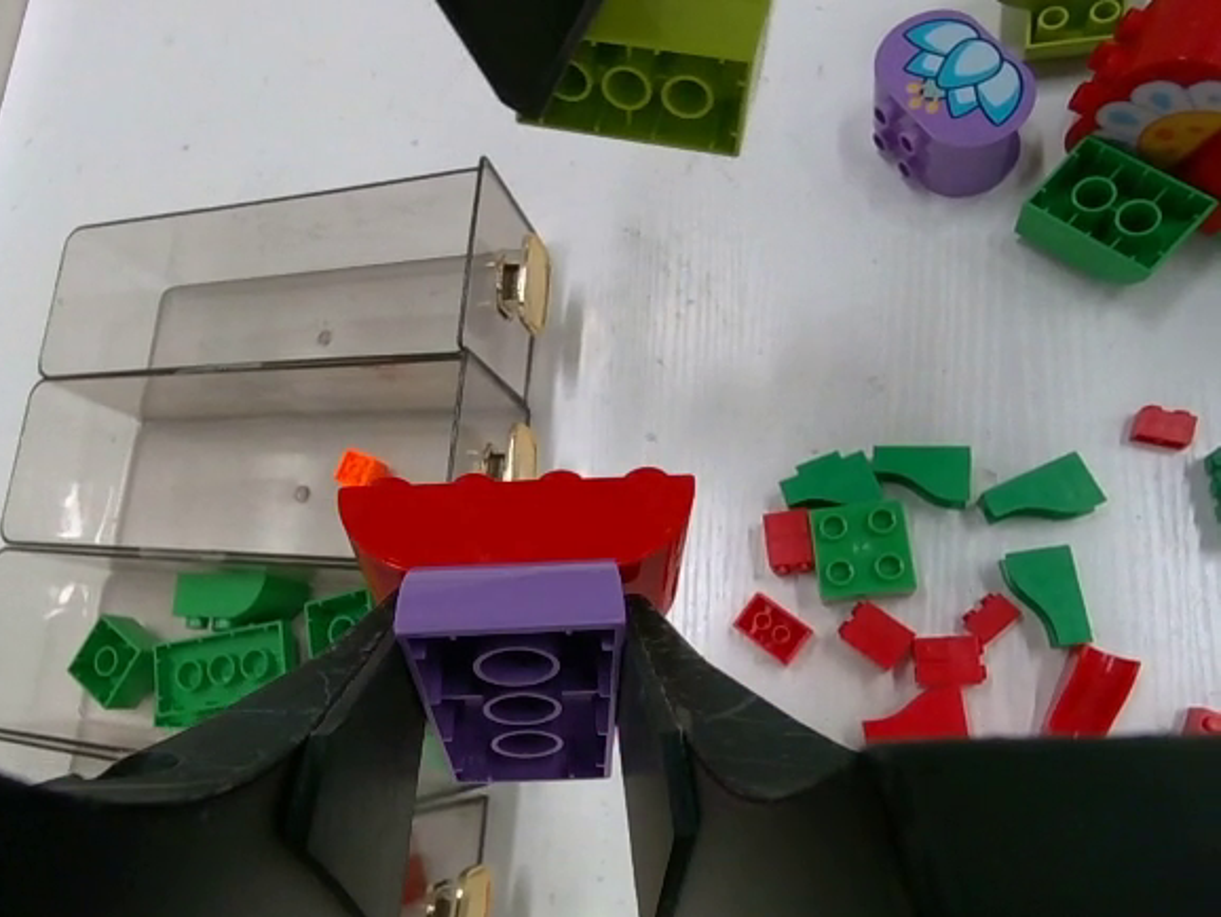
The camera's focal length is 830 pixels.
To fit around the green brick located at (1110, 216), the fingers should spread 46 millimeters.
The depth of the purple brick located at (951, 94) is 292 millimeters.
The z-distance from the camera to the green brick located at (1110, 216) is 279 millimeters.
